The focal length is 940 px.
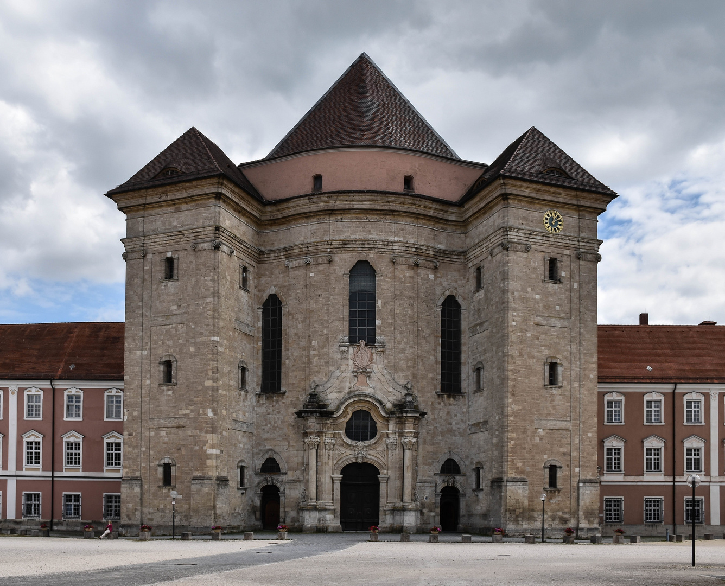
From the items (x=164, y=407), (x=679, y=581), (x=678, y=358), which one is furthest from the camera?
(x=678, y=358)

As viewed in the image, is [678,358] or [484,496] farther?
[678,358]

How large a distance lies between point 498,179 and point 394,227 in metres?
5.61

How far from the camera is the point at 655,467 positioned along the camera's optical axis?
46.7 metres

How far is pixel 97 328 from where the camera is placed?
166 feet

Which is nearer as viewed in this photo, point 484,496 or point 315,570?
point 315,570

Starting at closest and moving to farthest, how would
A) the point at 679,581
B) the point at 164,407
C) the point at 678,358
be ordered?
the point at 679,581 < the point at 164,407 < the point at 678,358

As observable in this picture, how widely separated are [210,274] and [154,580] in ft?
69.3

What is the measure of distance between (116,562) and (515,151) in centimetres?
2631

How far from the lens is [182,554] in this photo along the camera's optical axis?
92.4 ft

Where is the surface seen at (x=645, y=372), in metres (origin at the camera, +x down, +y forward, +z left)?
(4.01, 47.62, -14.28)

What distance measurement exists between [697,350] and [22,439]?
34566 millimetres

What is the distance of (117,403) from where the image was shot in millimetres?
47031

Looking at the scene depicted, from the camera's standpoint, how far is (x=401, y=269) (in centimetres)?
4359

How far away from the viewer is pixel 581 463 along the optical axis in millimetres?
40031

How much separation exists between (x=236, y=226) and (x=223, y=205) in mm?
1579

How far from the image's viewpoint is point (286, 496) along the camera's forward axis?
4231 centimetres

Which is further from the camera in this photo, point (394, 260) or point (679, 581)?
point (394, 260)

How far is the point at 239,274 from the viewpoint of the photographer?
43.2 metres

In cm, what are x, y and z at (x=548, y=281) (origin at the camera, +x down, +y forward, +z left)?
(-49, 4122, -812)

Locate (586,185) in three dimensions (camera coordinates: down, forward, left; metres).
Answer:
(-4.82, 42.44, -10.09)

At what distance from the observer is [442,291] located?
1743 inches

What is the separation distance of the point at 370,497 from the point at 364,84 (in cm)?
2120
